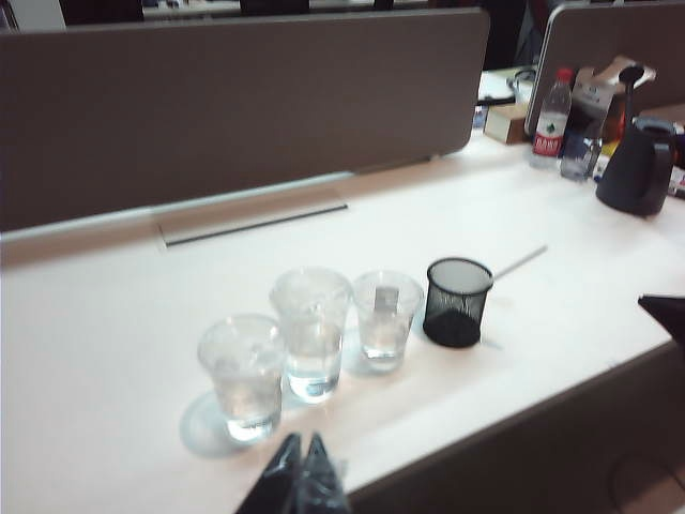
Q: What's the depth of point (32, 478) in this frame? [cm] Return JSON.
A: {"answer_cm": 51.4}
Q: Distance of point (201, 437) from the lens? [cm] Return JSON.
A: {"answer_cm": 56.2}
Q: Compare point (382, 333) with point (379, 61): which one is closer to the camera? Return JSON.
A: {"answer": "point (382, 333)"}
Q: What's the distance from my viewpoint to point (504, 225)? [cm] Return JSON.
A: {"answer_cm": 99.1}
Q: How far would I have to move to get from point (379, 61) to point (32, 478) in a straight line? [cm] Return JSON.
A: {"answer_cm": 91.6}
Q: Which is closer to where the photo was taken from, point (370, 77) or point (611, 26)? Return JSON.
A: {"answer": "point (370, 77)"}
